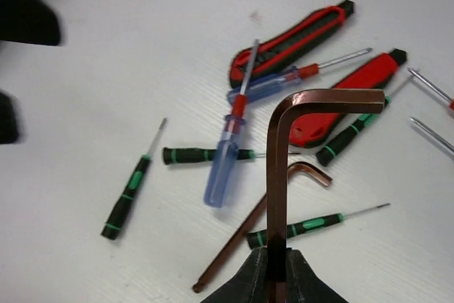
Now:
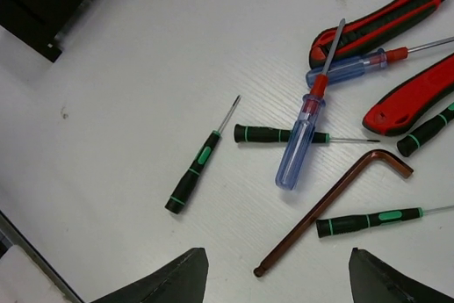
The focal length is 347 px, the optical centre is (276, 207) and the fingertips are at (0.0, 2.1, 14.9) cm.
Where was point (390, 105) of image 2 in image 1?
[305, 120]
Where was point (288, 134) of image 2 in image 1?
[213, 154]
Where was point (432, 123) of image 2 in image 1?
[345, 133]
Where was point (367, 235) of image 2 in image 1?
[295, 243]
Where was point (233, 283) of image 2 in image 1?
[174, 301]
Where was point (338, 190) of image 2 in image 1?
[265, 203]
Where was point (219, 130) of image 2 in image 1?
[149, 154]
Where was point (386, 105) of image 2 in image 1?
[302, 120]
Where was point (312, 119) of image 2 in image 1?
[234, 138]
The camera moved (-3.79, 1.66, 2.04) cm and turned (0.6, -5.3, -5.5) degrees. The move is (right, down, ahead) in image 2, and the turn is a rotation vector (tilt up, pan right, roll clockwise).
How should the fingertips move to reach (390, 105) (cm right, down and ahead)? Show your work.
In image 1: (305, 120)
Lens distortion: small
With the camera's turn undone = (305, 120) rotated by (-0.6, 5.3, 5.5) degrees = (346, 127)
Parallax in x = 346 - 390 = -44 px
Pixels from centre = 346 - 276 = 70 px
Depth = (focal length × move right - pixels from centre × move ahead) / parallax = (347 × (-3.79) - 70 × 2.04) / (-44) = (-1315.13 - 142.8) / (-44) = -1457.93 / (-44) = 33.1 cm
Right of the camera = (x - centre x) × depth / focal length = (390 - 276) × 33.1 / 347 = 10.9 cm
Down from the camera = (y - centre y) × depth / focal length = (105 - 207) × 33.1 / 347 = -9.7 cm
Offset = (right, down, depth) - fingertips = (10.9, -9.7, 33.1) - (0.0, 2.1, 14.9) = (10.9, -11.8, 18.2) cm
Is that point where the fingertips would close? no
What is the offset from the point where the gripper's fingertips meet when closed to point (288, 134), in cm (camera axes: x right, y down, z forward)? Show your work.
In image 1: (213, 154)
Lens distortion: small
With the camera's turn undone = (213, 154) rotated by (-0.6, 5.3, 5.5) degrees = (251, 154)
Parallax in x = 251 - 288 = -37 px
Pixels from centre = 251 - 276 = -25 px
Depth = (focal length × move right - pixels from centre × move ahead) / parallax = (347 × (-3.79) - (-25) × 2.04) / (-37) = (-1315.13 - (-51)) / (-37) = -1264.13 / (-37) = 34.2 cm
Right of the camera = (x - centre x) × depth / focal length = (288 - 276) × 34.2 / 347 = 1.2 cm
Down from the camera = (y - centre y) × depth / focal length = (134 - 207) × 34.2 / 347 = -7.2 cm
Offset = (right, down, depth) - fingertips = (1.2, -7.2, 34.2) - (0.0, 2.1, 14.9) = (1.2, -9.3, 19.3) cm
Is that point where the fingertips would close? no
